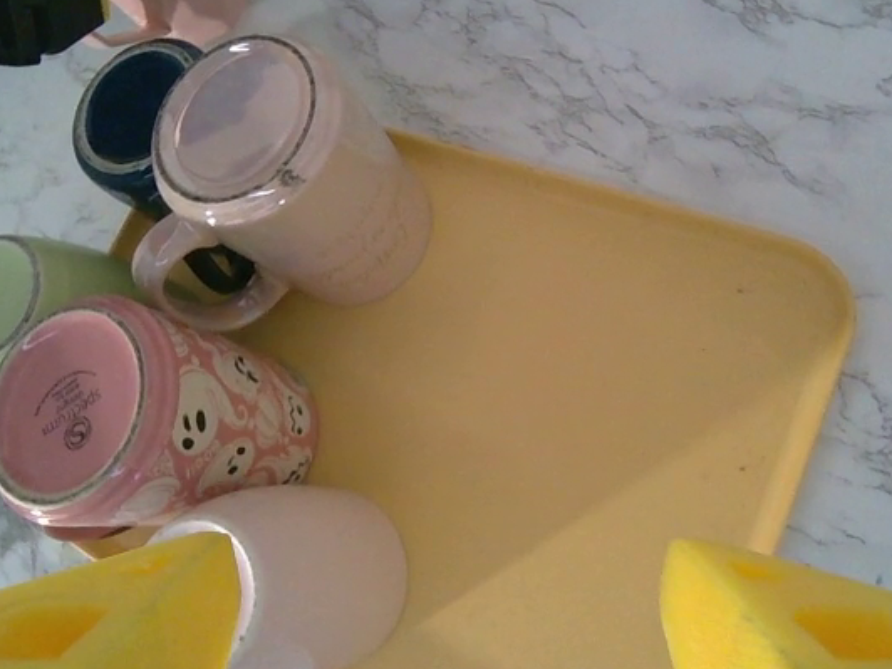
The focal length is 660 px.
Where, left or right, would the yellow tray @ (614, 409) be in a top-bottom flipped copy of the picture? Answer: Right.
Were the photo reflected across its vertical midline, where would the yellow tray @ (614, 409) end up, right or left? Answer: Left.
If a text caption were centered exactly between the ghost-patterned pink mug @ (146, 409) and the pale pink mug @ (321, 577), on which side of the caption would the pale pink mug @ (321, 577) be: left or right? Answer: Right.
If you spun the picture half a turn, which of the ghost-patterned pink mug @ (146, 409) or the green mug @ (2, 300) would sit higher in the frame? Answer: The ghost-patterned pink mug.
In image pixel coordinates, with x growing rightward, does the navy mug @ (128, 116) have a larger x value than the pale pink mug @ (321, 577)? Answer: No.
If the centre marker had to be moved to sit on the ghost-patterned pink mug @ (146, 409), should the marker go left or right? Answer: Left.
